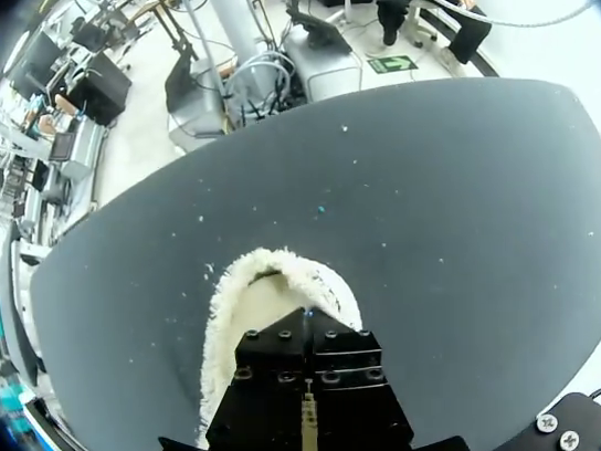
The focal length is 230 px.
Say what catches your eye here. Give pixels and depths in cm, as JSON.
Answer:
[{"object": "fleecy collar", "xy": [269, 276], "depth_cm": 10.4}]

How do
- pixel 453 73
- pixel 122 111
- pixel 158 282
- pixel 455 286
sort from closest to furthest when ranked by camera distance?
pixel 455 286, pixel 158 282, pixel 453 73, pixel 122 111

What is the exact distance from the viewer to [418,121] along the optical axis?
6.25 inches

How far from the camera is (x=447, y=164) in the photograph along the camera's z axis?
0.486 ft

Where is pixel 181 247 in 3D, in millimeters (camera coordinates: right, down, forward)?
(-89, 16, 159)

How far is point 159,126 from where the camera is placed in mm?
1125

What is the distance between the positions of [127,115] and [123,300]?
1781mm

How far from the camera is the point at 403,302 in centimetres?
13.3

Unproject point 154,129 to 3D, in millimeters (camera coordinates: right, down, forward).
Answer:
(-889, -579, 1128)

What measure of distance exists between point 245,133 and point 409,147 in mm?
127

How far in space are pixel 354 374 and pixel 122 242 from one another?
0.694 feet

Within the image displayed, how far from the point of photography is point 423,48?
107.6 centimetres

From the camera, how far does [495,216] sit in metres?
0.135

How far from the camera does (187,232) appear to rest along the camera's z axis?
0.161m

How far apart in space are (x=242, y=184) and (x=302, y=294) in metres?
0.098

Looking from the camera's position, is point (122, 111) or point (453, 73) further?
point (122, 111)

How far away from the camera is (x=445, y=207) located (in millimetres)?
142

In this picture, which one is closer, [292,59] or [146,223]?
[146,223]
